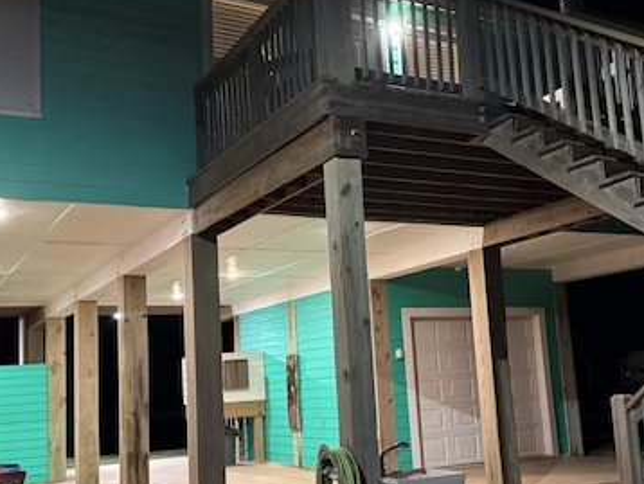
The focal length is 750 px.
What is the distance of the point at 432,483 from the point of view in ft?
13.1

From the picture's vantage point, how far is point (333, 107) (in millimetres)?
4287

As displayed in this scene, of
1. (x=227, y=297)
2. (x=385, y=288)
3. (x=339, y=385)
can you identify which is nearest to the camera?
(x=339, y=385)

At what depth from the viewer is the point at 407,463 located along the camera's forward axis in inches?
384

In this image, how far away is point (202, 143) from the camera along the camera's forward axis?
6.37 meters

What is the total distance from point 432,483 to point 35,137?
3980mm

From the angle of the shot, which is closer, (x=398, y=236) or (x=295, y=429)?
(x=398, y=236)

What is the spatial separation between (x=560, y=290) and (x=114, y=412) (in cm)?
1274

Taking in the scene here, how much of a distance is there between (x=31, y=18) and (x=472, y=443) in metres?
7.61

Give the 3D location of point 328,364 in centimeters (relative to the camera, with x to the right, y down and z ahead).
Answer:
(9, 179, 1088)

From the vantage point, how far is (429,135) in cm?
483

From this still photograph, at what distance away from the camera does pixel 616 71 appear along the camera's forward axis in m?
4.17

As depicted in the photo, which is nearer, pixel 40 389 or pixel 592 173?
pixel 592 173

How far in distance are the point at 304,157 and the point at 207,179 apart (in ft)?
5.35

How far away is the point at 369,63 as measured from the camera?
4.62 m

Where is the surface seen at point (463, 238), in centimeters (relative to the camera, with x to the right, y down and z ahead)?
(149, -4, 788)

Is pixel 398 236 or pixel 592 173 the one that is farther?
pixel 398 236

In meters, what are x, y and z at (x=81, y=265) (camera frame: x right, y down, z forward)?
(-2.76, 0.27, 8.67)

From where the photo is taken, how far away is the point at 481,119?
190 inches

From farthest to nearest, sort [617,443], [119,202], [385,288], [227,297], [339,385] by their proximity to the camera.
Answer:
[227,297] → [385,288] → [119,202] → [617,443] → [339,385]

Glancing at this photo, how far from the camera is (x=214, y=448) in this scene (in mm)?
6033

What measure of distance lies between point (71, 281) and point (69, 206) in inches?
160

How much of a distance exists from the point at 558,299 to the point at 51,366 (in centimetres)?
778
